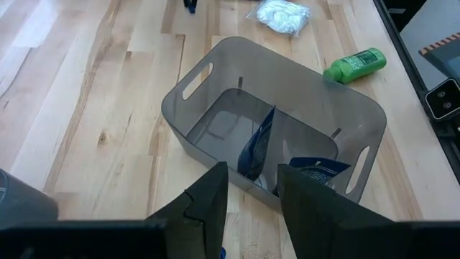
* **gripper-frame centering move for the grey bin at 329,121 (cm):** right 11.1 and down 3.2
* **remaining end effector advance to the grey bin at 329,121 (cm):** 18.1
